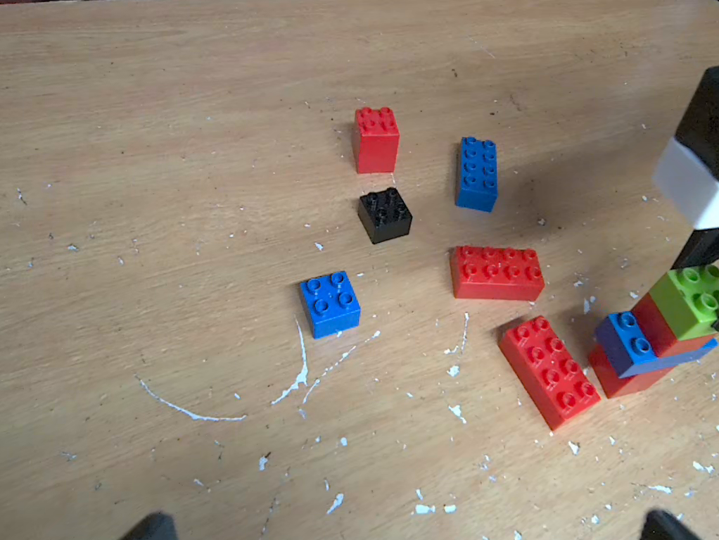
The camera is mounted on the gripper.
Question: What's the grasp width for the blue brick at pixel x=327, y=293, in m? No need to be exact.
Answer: 0.03 m

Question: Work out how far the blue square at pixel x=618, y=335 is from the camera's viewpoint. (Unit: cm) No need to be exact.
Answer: 28 cm

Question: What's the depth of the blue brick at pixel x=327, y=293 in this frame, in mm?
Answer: 309 mm

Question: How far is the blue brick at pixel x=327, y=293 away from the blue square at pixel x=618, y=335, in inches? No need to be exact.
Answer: 7 in

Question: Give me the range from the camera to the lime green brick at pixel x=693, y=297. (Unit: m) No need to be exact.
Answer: 0.25 m

